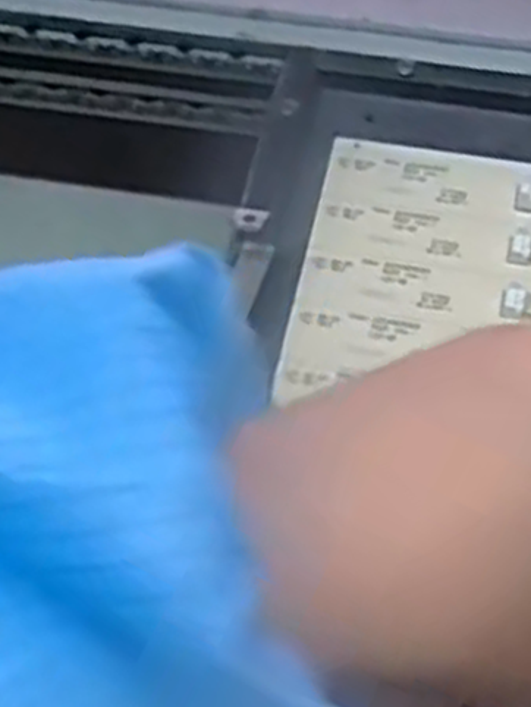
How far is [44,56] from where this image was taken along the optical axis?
1.392 feet

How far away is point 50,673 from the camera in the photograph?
0.199m

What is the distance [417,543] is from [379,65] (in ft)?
0.725

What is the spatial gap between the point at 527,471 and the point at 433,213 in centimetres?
16.9

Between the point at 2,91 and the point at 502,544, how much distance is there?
1.048 feet

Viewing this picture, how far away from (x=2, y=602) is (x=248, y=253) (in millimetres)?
172

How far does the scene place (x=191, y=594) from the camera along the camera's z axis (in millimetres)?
174

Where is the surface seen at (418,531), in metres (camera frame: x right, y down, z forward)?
(0.028, 0.032, 0.207)

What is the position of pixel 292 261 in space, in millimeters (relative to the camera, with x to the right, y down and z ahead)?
(9, -29, 358)

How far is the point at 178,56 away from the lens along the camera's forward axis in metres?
0.415

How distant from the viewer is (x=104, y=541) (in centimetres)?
17.5

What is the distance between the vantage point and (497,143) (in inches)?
14.67

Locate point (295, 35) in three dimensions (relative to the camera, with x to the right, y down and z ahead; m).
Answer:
(0.010, -0.111, 0.393)

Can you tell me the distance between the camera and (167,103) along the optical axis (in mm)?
438

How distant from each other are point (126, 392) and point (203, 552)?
0.028 m

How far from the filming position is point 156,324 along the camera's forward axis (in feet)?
0.621

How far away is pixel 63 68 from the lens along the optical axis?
1.413 feet
